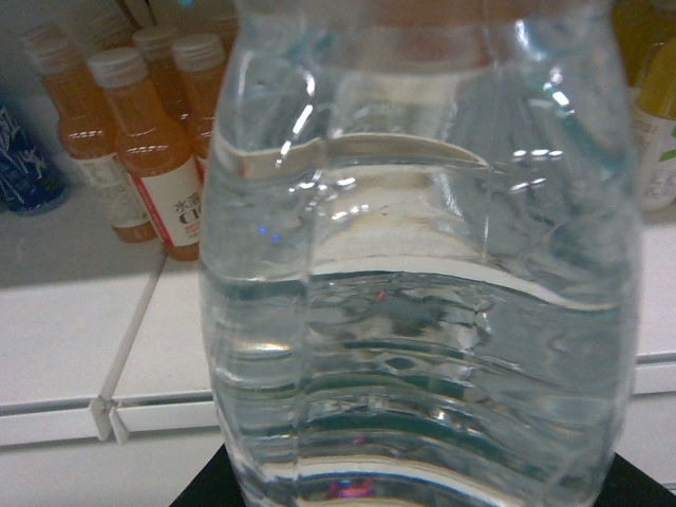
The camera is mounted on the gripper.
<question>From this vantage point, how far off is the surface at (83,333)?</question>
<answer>389 mm or so.</answer>
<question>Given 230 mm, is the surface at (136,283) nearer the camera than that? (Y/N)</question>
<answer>N</answer>
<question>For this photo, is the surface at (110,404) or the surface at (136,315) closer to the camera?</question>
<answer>The surface at (110,404).</answer>
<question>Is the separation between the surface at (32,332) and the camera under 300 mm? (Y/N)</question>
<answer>N</answer>
